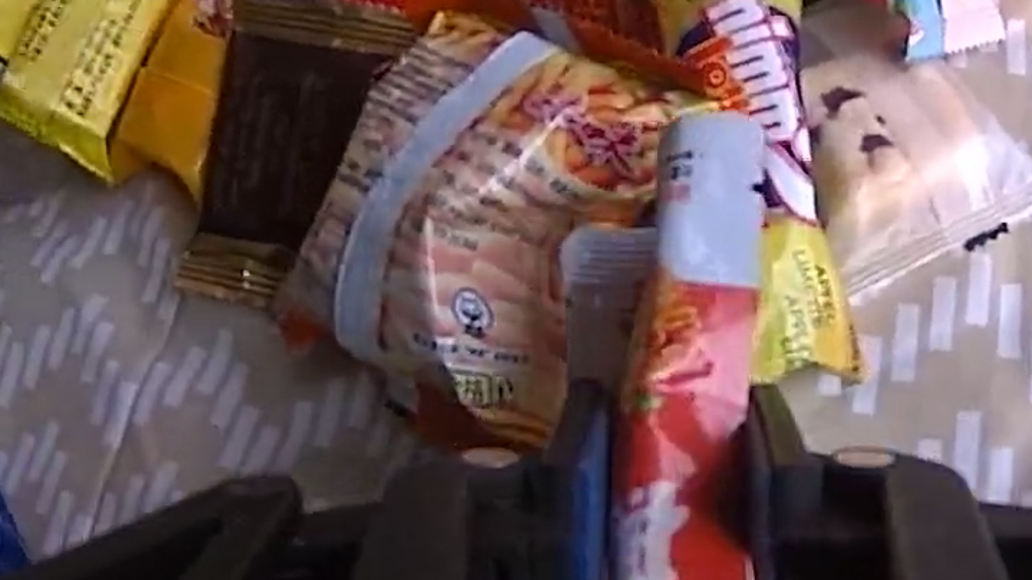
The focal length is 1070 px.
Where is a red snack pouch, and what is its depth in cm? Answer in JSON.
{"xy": [686, 497], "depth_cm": 11.3}
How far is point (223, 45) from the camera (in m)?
0.255
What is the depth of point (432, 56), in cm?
21.5
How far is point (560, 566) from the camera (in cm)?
9.8
